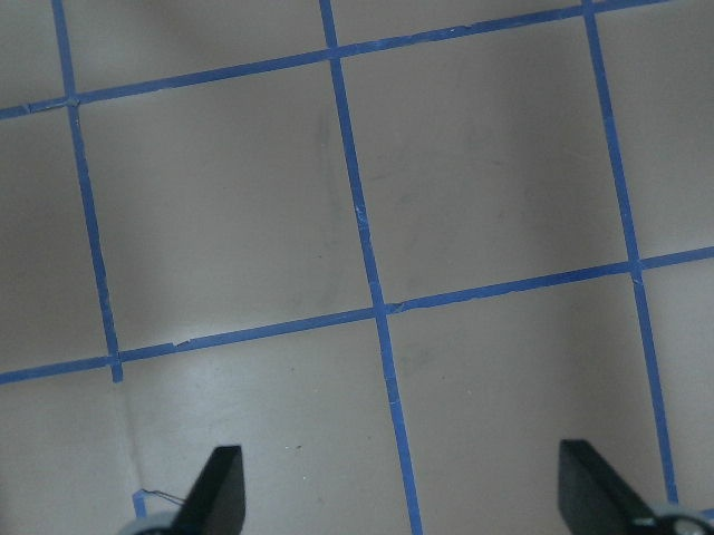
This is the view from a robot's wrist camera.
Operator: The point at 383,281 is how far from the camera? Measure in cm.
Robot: Depth: 48 cm.
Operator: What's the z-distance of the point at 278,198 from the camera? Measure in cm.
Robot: 47 cm or so.
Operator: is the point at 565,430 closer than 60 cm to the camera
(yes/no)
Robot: Yes.
